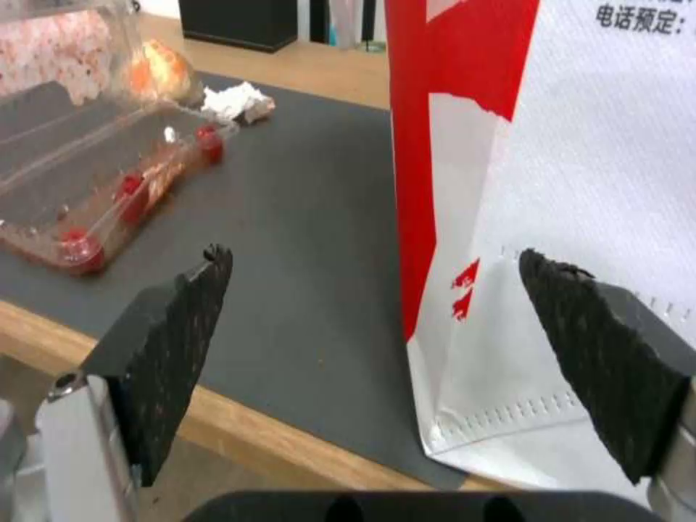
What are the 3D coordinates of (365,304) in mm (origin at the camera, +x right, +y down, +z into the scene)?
(12, 24, 263)

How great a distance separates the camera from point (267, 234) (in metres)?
0.308

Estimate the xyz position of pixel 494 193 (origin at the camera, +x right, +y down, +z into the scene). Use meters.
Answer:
(0.054, -0.019, 0.131)

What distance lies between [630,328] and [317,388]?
0.531 feet

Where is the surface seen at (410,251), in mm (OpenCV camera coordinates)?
(32, -4, 185)

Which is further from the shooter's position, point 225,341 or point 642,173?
point 225,341

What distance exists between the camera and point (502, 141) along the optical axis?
125mm

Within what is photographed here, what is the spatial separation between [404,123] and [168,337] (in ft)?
0.421

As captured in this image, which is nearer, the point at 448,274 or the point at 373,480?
the point at 448,274

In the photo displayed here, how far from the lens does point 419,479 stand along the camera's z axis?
0.586ft

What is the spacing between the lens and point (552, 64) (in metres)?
0.112

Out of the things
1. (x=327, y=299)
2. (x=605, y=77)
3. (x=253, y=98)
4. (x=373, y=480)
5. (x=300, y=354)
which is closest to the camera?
(x=605, y=77)

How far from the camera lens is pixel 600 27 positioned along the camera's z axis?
10.5 cm

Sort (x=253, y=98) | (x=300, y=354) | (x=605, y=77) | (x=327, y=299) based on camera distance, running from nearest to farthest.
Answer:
1. (x=605, y=77)
2. (x=300, y=354)
3. (x=327, y=299)
4. (x=253, y=98)

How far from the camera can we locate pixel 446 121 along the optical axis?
14.3 centimetres

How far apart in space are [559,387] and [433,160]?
88 mm

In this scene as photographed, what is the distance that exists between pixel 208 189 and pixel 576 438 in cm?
32.6

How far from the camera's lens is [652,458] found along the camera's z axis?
7.6cm

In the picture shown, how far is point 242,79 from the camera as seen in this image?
0.560m

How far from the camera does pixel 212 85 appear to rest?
52.9 centimetres

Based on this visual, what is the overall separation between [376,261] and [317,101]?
29.4 centimetres

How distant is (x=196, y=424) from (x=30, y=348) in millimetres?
125
